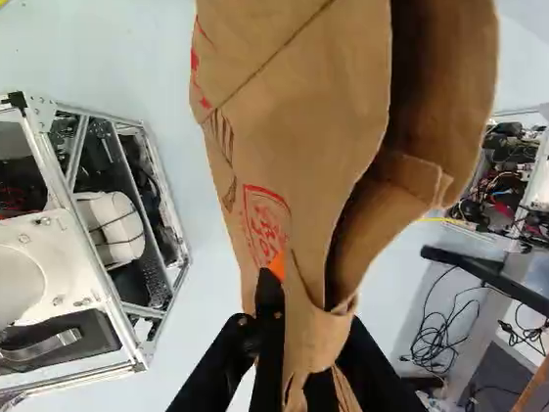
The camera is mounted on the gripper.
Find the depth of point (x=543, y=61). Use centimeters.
approx. 101.0 cm

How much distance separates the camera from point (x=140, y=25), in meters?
approx. 0.829 m

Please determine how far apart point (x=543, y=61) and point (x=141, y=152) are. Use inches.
approx. 71.0 in

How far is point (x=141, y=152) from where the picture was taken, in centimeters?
approx. 82.8 cm

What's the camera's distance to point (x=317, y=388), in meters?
approx. 0.087 m

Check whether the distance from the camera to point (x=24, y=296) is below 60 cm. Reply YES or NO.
YES

